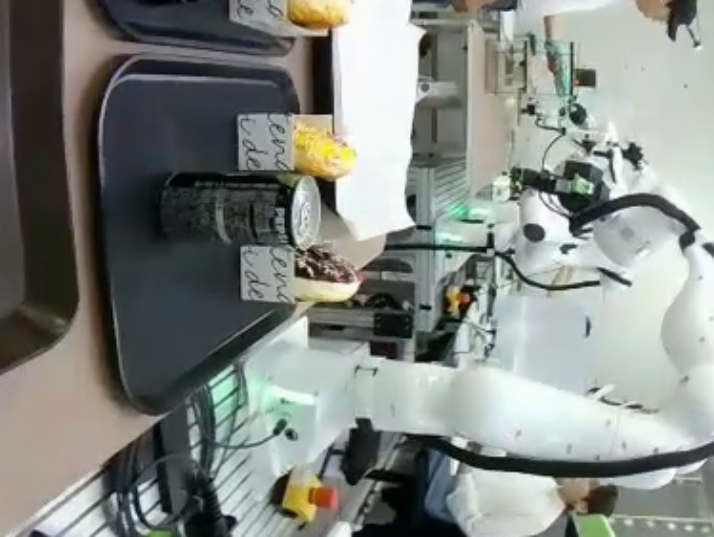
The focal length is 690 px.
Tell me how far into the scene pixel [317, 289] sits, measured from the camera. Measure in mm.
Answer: Roughly 653 millimeters from the viewpoint.
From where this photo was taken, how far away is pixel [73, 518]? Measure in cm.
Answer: 61.8 centimeters from the camera.
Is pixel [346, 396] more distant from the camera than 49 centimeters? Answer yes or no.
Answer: yes
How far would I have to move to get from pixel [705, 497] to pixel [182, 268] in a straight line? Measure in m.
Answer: Approximately 5.442 meters.
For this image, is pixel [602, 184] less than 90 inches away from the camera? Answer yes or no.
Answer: yes
